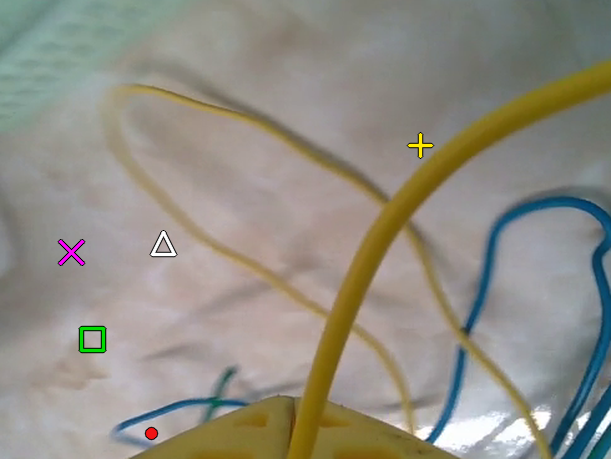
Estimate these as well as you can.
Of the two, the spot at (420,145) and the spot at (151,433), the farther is the spot at (151,433).
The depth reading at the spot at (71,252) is 25.8cm.
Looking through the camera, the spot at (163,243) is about 22.1cm away.
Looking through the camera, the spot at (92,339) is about 26.4cm away.
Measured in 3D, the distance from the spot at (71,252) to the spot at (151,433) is 10.5cm.
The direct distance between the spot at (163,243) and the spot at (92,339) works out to 8.6cm.
